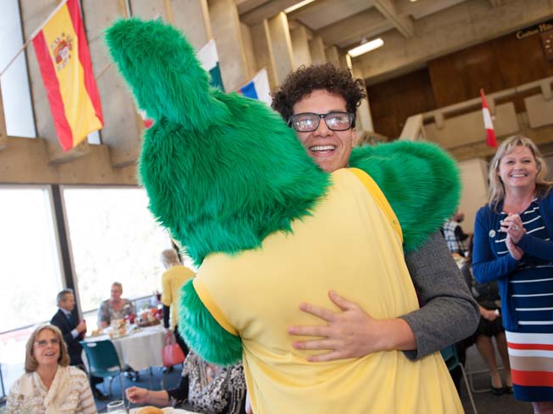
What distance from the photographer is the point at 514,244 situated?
2070 mm

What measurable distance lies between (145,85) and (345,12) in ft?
35.9

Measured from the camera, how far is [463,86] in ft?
41.9

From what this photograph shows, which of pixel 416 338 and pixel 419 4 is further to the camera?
pixel 419 4

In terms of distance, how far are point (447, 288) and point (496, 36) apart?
13271mm

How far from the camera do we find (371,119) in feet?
45.1

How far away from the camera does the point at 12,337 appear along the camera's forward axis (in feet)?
20.4

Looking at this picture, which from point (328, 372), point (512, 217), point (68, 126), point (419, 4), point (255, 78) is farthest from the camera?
point (419, 4)

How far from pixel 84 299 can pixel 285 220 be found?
24.1 feet

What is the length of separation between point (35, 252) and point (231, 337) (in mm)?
7010

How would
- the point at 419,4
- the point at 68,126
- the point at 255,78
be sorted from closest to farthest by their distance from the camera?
1. the point at 68,126
2. the point at 255,78
3. the point at 419,4

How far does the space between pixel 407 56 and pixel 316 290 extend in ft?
42.8

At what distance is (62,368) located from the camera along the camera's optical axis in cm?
318

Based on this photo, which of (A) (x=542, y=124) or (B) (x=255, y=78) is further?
(A) (x=542, y=124)

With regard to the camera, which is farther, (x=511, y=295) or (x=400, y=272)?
(x=511, y=295)

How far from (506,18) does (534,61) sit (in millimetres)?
1508

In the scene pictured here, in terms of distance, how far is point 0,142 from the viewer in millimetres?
5499

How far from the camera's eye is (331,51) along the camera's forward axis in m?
12.1

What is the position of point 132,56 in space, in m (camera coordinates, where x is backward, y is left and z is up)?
(-0.78, 0.25, 0.26)

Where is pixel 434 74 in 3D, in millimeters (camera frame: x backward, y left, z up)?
(-13094, -4554, 3824)

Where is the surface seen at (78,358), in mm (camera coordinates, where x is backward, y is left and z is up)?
(-5332, 2337, -1798)

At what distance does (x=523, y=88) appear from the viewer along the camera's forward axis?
11.2 m

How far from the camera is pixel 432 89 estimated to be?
13352 mm
